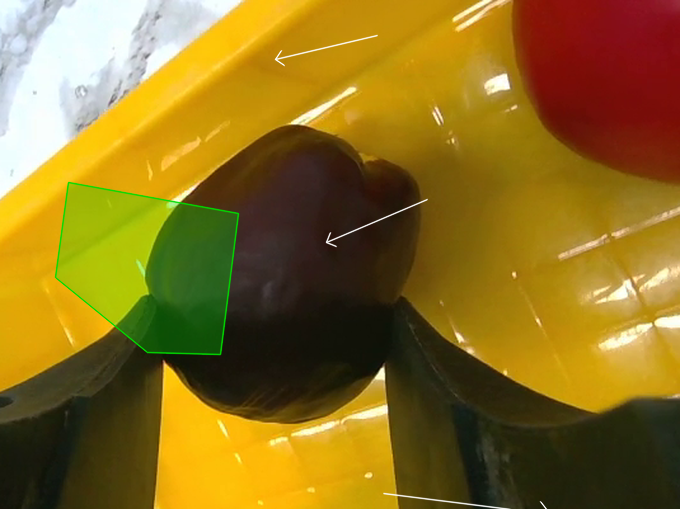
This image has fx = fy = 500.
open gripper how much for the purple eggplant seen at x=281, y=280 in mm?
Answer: About 63 mm
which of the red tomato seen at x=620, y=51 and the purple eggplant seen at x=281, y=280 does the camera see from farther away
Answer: The purple eggplant
